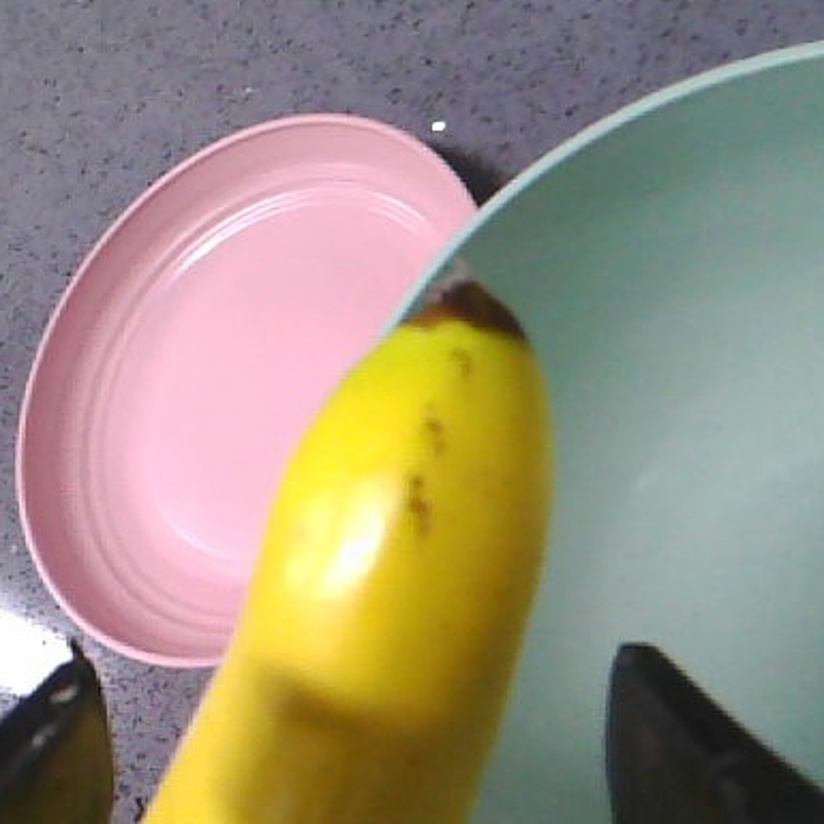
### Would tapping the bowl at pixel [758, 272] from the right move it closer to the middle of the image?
Yes.

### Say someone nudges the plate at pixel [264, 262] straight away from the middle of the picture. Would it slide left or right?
Left.

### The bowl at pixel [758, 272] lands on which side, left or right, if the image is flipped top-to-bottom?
Right.

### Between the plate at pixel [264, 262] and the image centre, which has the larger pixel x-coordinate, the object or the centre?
The centre.

